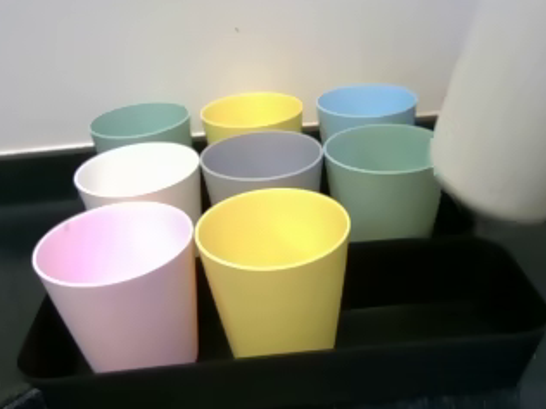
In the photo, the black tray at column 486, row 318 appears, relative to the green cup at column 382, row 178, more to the right.
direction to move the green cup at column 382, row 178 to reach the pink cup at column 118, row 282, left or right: left
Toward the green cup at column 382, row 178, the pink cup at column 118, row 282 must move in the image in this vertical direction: up.
